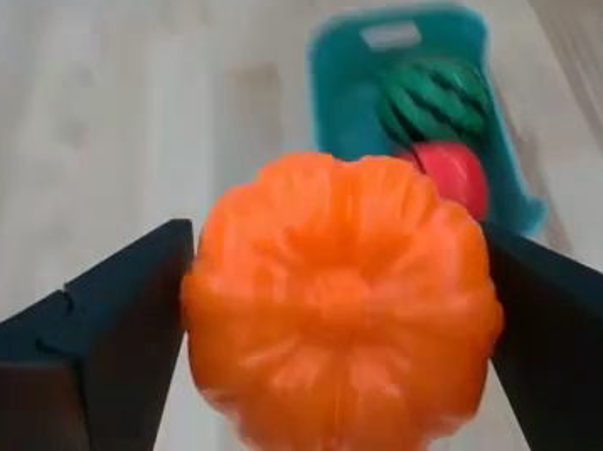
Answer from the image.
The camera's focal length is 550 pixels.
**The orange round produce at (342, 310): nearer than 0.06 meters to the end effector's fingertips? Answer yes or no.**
yes

